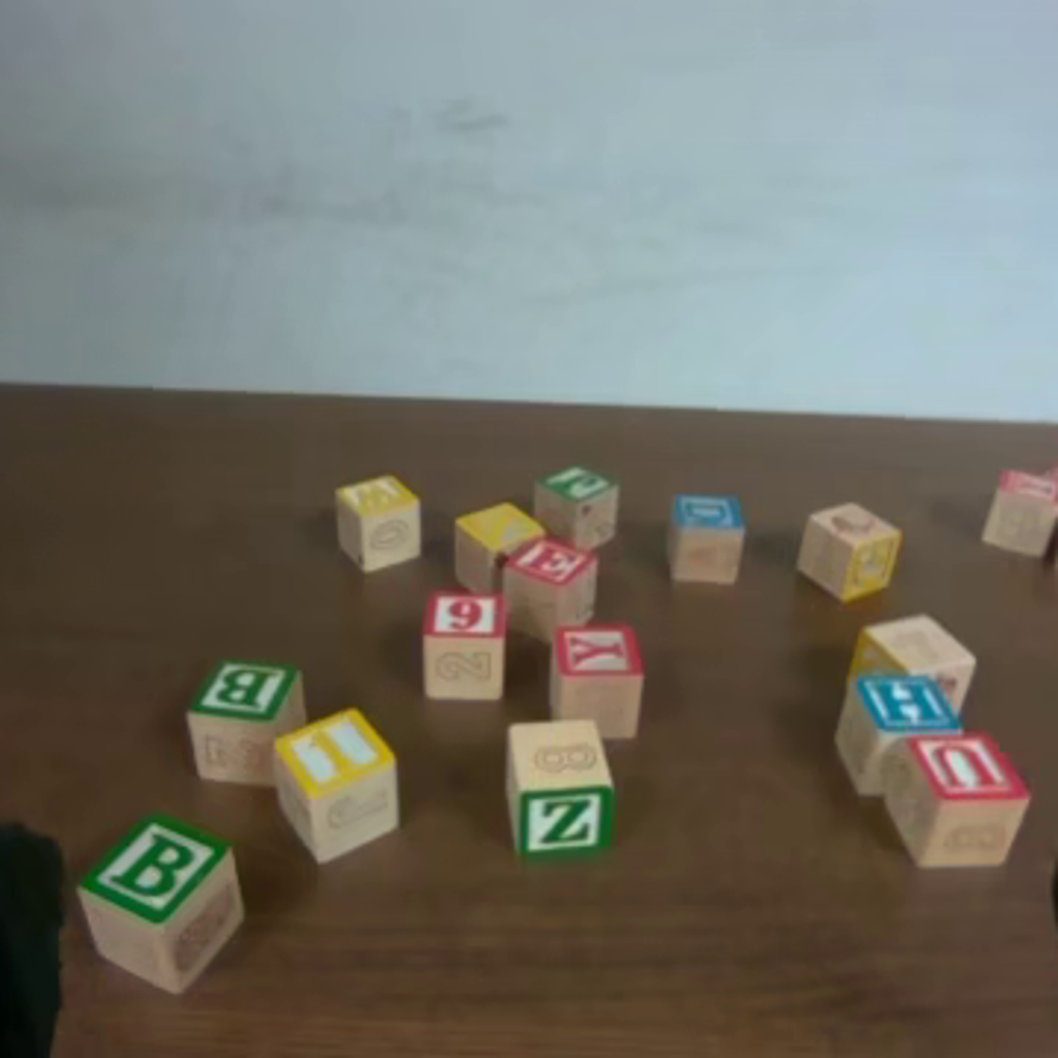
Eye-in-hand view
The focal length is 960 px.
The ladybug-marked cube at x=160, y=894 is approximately 0.04 metres in width.
